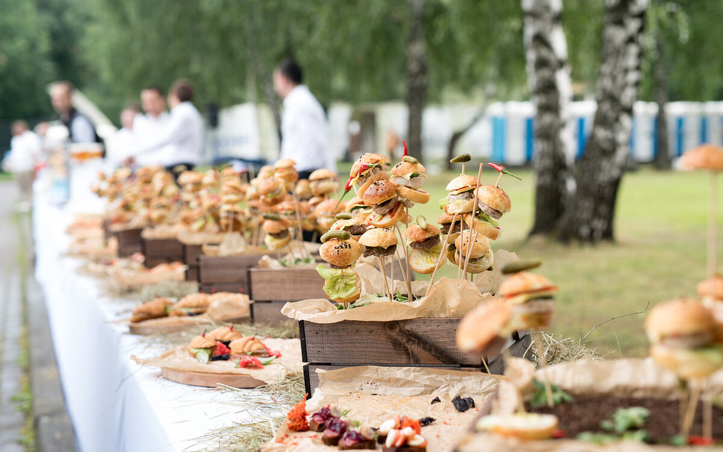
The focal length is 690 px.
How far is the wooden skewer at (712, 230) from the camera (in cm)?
83.2
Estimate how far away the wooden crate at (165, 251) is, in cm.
375.4
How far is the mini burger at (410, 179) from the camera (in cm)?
159.3
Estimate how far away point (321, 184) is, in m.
2.691
